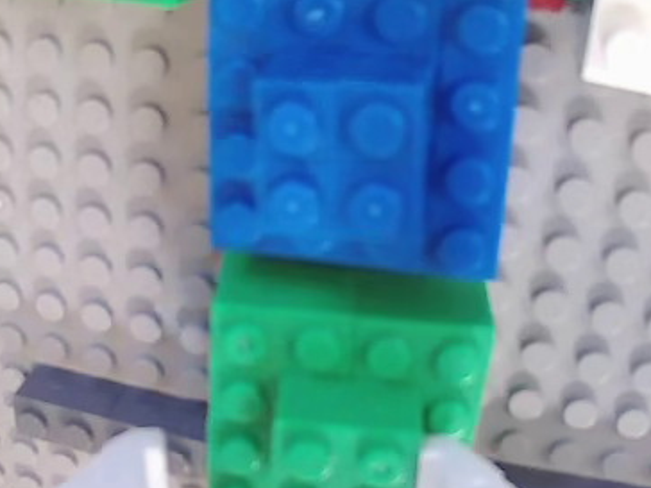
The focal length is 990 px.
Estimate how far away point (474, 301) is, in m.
0.114
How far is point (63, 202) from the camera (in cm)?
14.0
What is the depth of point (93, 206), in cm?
13.8
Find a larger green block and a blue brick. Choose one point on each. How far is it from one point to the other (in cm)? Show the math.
Larger green block: pixel (338, 365), depth: about 11.3 cm
Blue brick: pixel (367, 86), depth: about 8.7 cm
Gap in the image plane: about 2.7 cm
Depth gap = 11.3 - 8.7 = 2.6 cm
Straight-line distance = sqrt(gap in the image plane^2 + depth gap^2) = sqrt(2.7^2 + 2.6^2) = 3.7 cm
